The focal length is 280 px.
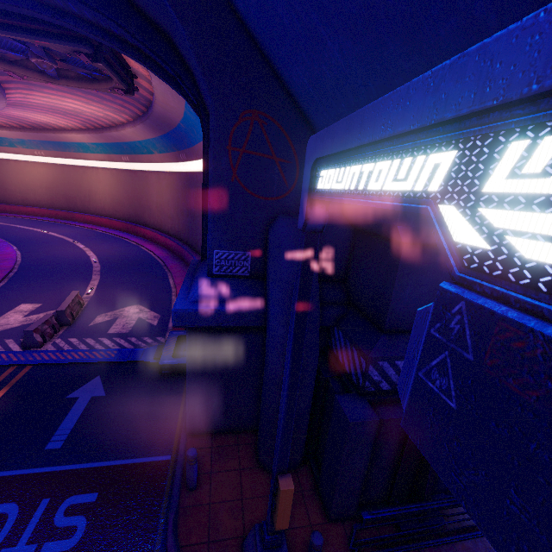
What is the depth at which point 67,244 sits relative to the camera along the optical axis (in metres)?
27.2

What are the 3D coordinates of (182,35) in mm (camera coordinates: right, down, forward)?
(-1910, -4902, 5633)

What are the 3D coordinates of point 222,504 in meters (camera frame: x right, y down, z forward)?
(-1.16, 5.02, 6.05)

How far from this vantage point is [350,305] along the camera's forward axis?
7172 millimetres

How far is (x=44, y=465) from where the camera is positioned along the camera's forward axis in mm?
6707

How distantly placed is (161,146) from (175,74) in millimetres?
20242

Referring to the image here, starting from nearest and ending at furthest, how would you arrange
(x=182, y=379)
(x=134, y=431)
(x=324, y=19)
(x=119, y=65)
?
(x=324, y=19), (x=134, y=431), (x=182, y=379), (x=119, y=65)

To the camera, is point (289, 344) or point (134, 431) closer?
point (289, 344)

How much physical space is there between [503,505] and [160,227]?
109ft

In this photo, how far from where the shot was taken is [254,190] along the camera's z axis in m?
6.42

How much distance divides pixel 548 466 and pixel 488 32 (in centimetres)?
302

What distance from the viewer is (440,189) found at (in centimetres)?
125

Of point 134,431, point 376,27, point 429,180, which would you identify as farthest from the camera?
point 134,431

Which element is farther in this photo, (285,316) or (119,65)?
(119,65)

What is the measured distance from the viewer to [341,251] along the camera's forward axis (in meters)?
7.30

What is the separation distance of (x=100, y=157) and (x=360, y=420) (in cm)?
4179

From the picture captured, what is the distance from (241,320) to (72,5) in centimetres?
1005

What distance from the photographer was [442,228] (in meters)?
1.21

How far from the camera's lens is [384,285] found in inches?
228

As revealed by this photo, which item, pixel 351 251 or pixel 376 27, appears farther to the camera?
pixel 351 251

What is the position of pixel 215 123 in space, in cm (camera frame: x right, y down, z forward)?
(-129, -323, 586)

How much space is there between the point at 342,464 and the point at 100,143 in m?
39.8

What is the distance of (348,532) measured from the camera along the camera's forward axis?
19.0 ft
